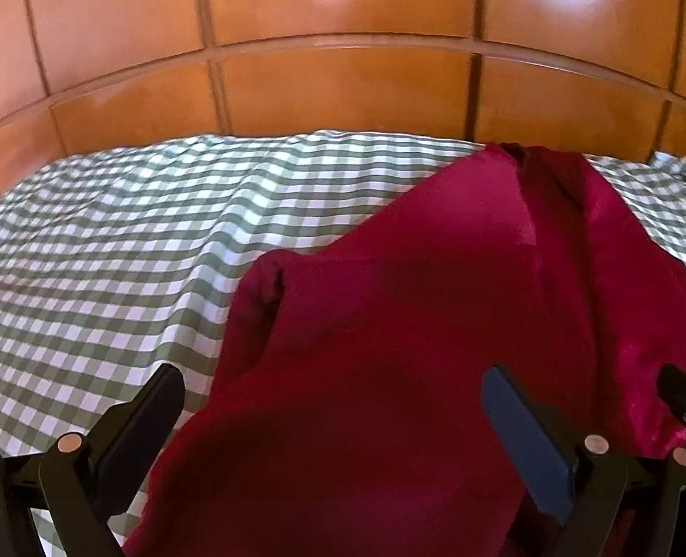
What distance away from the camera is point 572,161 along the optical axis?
0.311 m

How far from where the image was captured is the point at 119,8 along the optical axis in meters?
0.366

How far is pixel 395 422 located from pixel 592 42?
587 millimetres

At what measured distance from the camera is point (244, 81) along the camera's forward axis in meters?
0.474

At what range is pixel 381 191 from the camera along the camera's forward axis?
35.4cm

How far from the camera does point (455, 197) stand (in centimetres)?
29.5

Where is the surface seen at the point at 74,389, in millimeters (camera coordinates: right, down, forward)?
(-194, 83, 200)

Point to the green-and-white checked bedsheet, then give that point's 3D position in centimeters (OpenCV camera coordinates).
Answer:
(86, 257), at (-27.3, -2.1, 31.4)

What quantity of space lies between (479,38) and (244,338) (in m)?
0.491

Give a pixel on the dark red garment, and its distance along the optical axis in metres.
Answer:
[421,345], 0.179 metres

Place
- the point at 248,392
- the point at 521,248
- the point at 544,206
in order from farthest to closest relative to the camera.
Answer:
the point at 544,206 → the point at 521,248 → the point at 248,392

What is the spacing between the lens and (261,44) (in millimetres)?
432

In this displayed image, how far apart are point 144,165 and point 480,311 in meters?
0.457

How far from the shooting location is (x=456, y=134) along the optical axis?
1.665 ft

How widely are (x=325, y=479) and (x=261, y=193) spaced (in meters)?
0.293

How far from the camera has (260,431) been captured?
15.1 cm

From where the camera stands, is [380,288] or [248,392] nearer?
[248,392]

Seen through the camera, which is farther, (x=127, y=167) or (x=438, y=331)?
(x=127, y=167)

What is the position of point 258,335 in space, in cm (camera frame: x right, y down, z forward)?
(-5.0, 3.5, 21.2)

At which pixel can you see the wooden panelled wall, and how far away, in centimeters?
(333, 22), 40.5 centimeters

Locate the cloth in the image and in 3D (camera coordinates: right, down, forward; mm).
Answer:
(268, 280), at (-47, 1, 226)
